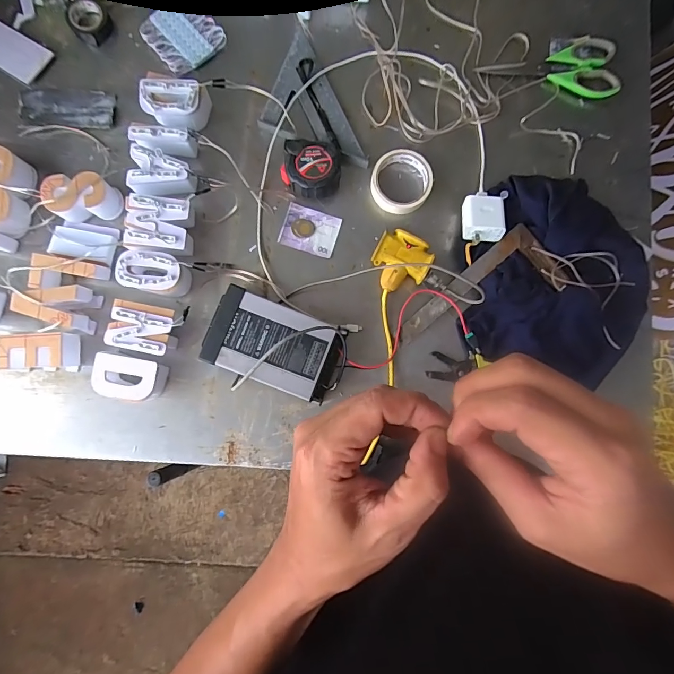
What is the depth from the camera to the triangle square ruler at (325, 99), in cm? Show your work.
Opposite edges: (258, 119), (368, 162)
True size parallel to the image plane ≈ 18.1 cm
Size in pixels = √((368 − 258)² + (162 − 119)²) = 118 px
Focal length ≈ 390 px
Distance = focal length × true size / size in pixels = 390 × 18.1 / 118 = 59.8 cm
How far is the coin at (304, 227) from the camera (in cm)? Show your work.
Opposite edges: (290, 227), (315, 227)
True size parallel to the image plane ≈ 3.8 cm
Size in pixels = 315 − 290 = 25 px
Distance = focal length × true size / size in pixels = 390 × 3.8 / 25 = 59.3 cm
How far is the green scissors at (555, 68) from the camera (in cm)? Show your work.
Opposite edges: (476, 69), (615, 94)
True size parallel to the image plane ≈ 22.5 cm
Size in pixels = √((615 − 476)² + (94 − 69)²) = 141 px
Distance = focal length × true size / size in pixels = 390 × 22.5 / 141 = 62.2 cm
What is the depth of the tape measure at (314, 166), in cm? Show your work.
Opposite edges: (280, 169), (341, 169)
True size parallel to the image plane ≈ 9.0 cm
Size in pixels = 341 − 280 = 61 px
Distance = focal length × true size / size in pixels = 390 × 9.0 / 61 = 57.5 cm
